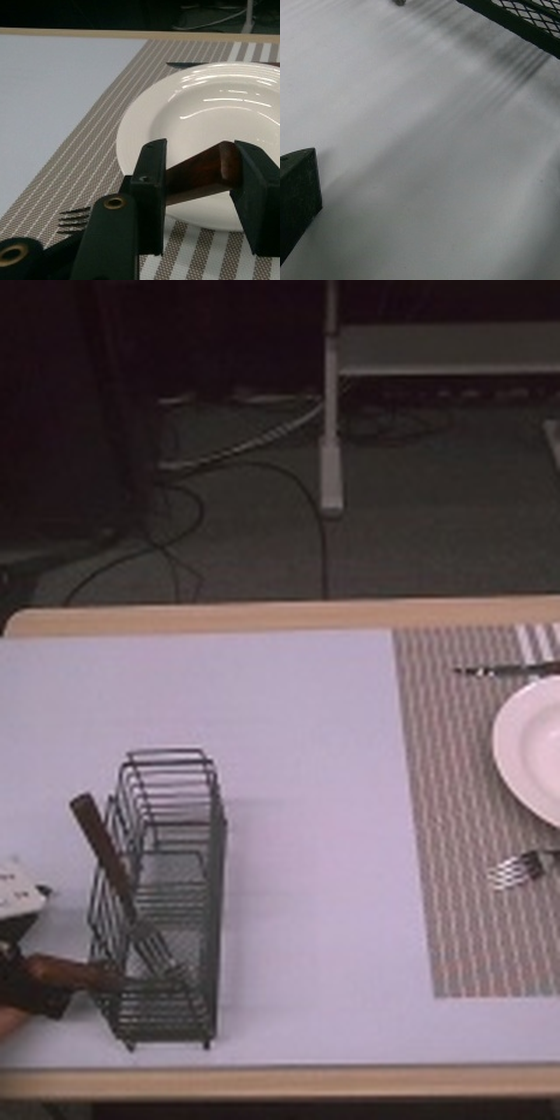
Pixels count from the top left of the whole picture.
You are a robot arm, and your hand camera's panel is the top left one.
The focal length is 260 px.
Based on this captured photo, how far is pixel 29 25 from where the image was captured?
1.48m

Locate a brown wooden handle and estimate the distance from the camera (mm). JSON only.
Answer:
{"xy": [202, 172], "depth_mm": 94}

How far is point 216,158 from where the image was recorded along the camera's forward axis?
90 millimetres

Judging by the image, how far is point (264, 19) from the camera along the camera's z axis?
6.621 ft

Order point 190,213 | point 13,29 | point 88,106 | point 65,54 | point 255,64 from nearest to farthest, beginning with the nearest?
point 190,213, point 255,64, point 88,106, point 65,54, point 13,29

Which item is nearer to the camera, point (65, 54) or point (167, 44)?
point (167, 44)

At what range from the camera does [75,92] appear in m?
0.40

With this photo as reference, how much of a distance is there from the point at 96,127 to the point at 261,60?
0.25 meters

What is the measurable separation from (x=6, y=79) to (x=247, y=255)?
1.474 feet

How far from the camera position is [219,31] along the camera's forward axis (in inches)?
75.52

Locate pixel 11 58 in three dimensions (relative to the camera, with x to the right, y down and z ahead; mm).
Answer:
(-238, -153, 522)

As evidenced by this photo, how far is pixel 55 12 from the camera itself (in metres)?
1.60

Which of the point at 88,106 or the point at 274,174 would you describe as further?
the point at 88,106

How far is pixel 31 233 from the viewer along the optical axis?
0.809 feet

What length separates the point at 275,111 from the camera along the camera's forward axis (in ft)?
0.85

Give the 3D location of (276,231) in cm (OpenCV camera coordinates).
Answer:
(4.0, 2.6, 7.0)

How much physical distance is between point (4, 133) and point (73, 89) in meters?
0.11

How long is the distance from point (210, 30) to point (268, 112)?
75.27 inches
